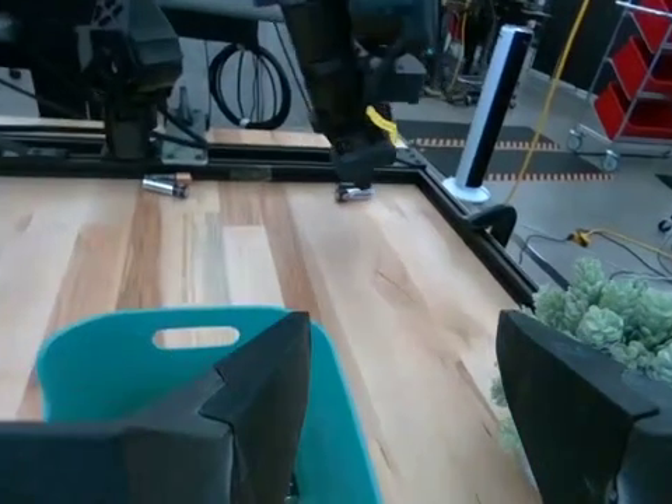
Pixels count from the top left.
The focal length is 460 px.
lateral correction for the small green plant: right
the small green plant ahead of fingertips along the approach axis (cm): 10.5
